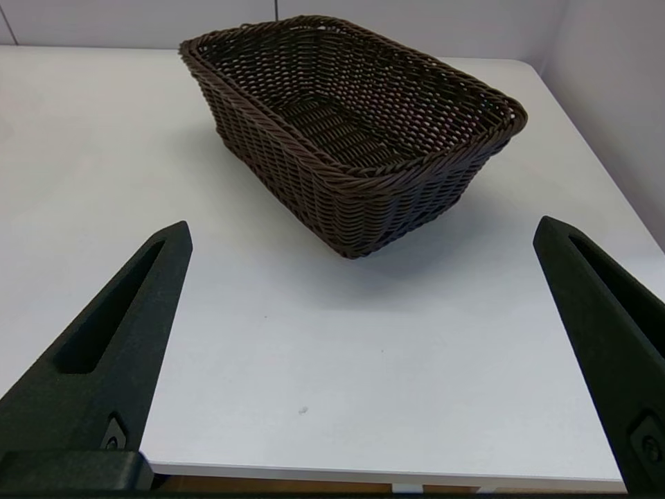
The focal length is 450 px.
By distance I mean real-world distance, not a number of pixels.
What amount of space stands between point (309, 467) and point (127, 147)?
375mm

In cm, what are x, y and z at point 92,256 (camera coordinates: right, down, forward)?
(-18.5, 0.5, 33.8)

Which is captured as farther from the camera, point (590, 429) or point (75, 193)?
point (75, 193)

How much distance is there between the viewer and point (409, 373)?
27.5 cm

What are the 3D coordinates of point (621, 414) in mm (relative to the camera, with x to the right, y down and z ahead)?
(54, 31, 84)

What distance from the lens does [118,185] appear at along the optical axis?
0.41 m

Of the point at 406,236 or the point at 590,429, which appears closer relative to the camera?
the point at 590,429

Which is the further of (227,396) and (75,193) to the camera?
(75,193)

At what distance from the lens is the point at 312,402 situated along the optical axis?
25.7 cm

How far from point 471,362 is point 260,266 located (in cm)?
16.3

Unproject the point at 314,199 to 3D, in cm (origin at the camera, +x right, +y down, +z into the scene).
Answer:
(-1.3, -3.6, 32.1)

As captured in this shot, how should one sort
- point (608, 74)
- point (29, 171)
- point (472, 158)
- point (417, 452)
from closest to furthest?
1. point (417, 452)
2. point (472, 158)
3. point (29, 171)
4. point (608, 74)

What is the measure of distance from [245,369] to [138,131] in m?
0.33

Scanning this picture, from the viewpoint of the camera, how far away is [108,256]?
339 mm

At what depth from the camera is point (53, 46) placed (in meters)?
0.67

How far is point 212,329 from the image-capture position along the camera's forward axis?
0.959 feet

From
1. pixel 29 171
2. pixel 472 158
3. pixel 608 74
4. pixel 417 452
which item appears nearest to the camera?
pixel 417 452

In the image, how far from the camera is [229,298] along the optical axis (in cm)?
31.2

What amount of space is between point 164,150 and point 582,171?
1.398ft

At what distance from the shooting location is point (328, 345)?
28.7 cm

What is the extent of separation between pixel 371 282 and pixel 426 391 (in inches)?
3.65

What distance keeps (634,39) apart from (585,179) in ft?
0.58

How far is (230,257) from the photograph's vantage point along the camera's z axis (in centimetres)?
34.3
